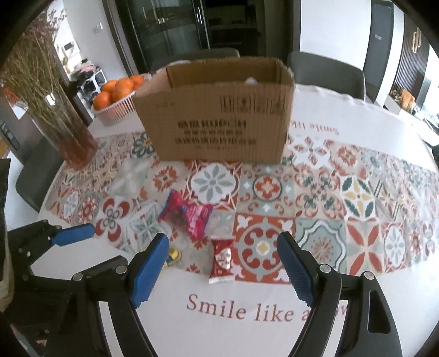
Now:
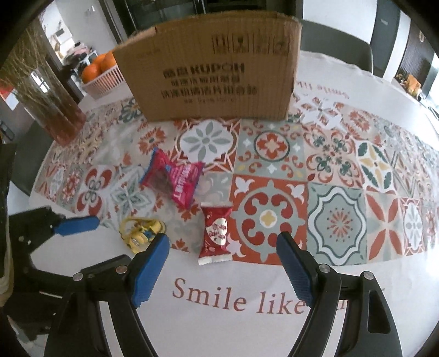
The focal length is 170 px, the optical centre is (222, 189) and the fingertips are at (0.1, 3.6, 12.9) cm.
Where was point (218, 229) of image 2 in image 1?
[224, 256]
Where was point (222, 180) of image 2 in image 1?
[227, 217]
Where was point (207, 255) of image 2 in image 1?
[216, 276]
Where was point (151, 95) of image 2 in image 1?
[165, 140]
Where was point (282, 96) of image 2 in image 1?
[277, 146]
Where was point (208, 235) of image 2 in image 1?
[216, 261]
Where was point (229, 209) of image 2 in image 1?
[232, 241]
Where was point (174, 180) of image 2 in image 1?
[189, 218]
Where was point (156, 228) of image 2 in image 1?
[174, 255]
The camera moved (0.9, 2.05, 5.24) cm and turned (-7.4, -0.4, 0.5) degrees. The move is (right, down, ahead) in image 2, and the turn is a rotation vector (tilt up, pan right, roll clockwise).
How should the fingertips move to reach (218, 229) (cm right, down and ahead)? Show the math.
Match in image 1: (224, 256)
Lens distortion: small
With the camera's turn undone = (224, 256) rotated by (7.4, 0.4, -0.5) degrees = (226, 232)
Disparity in x = 226 - 218 = 8 px, too small to triangulate
Depth by eye ≈ 16.3 cm
Right of the camera = (x - centre x) × depth / focal length = (218 - 222) × 16.3 / 170 = -0.4 cm
Down from the camera = (y - centre y) × depth / focal length = (229 - 189) × 16.3 / 170 = 3.8 cm
Offset = (right, down, depth) - fingertips = (-0.4, 3.8, 16.3) - (0.1, 3.6, 12.9) = (-0.5, 0.2, 3.4) cm
Between the fingers? no
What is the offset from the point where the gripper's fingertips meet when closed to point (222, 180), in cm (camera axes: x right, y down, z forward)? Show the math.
Match in image 1: (227, 217)
Lens distortion: small
With the camera's turn undone = (227, 217) rotated by (7.4, 0.4, -0.5) degrees = (228, 195)
Disparity in y = 195 - 180 = 15 px
Pixels from centre = 195 - 189 = 6 px
Depth = (focal length × move down - pixels from centre × move ahead) / disparity = (170 × 2.05 - 6 × 5.24) / 15 = (348.5 - 31.44) / 15 = 317.06 / 15 = 21.1 cm
Right of the camera = (x - centre x) × depth / focal length = (222 - 222) × 21.1 / 170 = 0.0 cm
Down from the camera = (y - centre y) × depth / focal length = (180 - 189) × 21.1 / 170 = -1.1 cm
Offset = (right, down, depth) - fingertips = (0.0, -1.1, 21.1) - (0.1, 3.6, 12.9) = (-0.1, -4.7, 8.2) cm
Between the fingers? no
